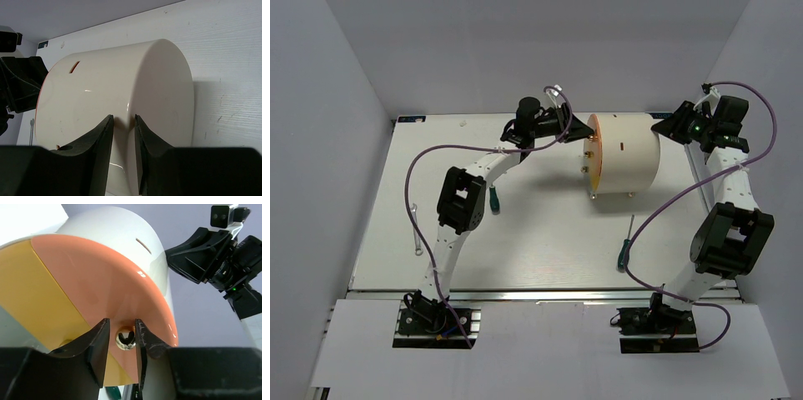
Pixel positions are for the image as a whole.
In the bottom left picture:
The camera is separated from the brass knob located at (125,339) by 6.0 inches.
